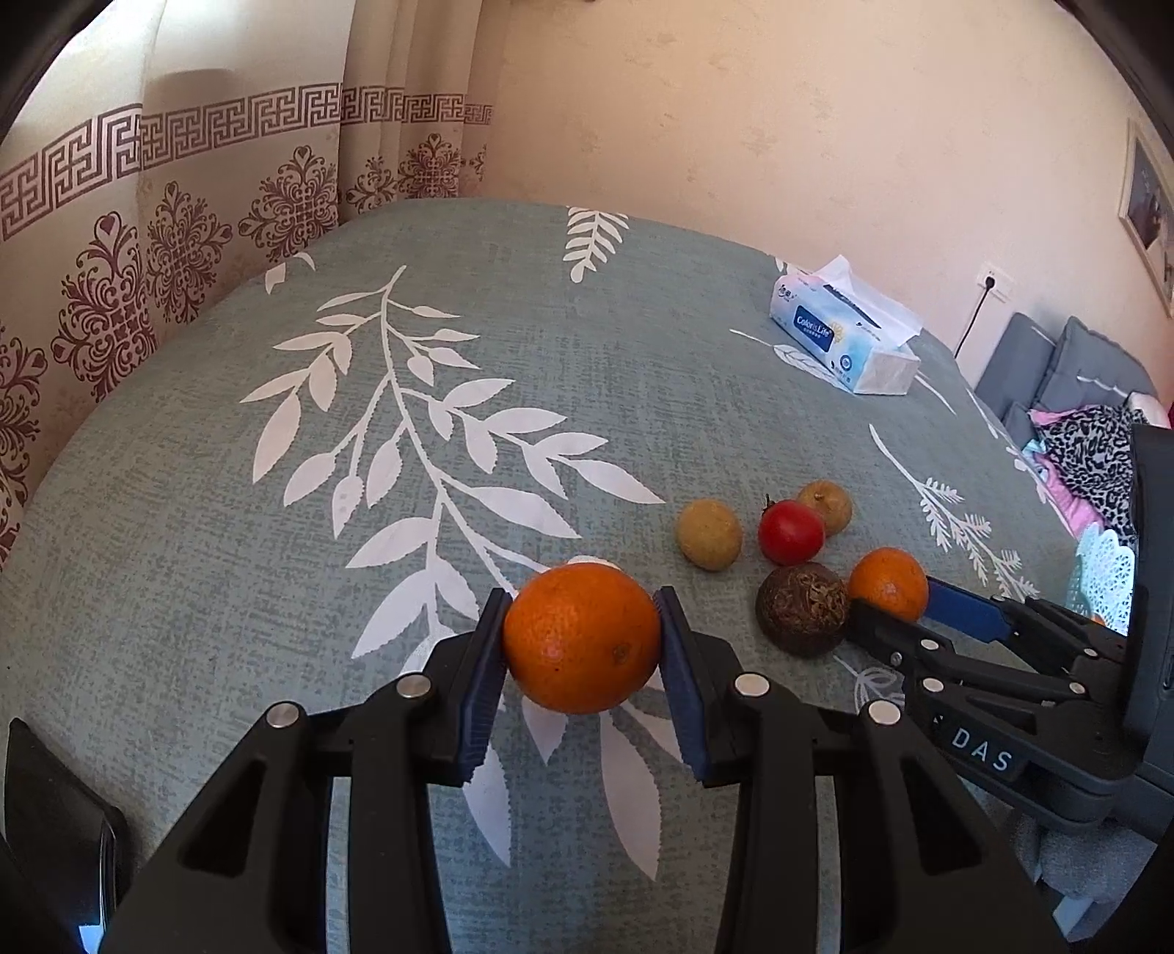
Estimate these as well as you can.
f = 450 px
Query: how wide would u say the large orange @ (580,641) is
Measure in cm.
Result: Somewhere near 3.7 cm.
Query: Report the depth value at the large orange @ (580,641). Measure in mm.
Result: Close to 94 mm.
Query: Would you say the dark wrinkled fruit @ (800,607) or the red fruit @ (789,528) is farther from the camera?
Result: The red fruit lies farther out.
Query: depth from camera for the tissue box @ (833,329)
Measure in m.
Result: About 0.305 m.
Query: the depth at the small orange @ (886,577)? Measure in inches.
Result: I'd estimate 5.9 in.
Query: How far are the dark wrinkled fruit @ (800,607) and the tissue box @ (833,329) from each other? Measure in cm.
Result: That's roughly 26.1 cm.
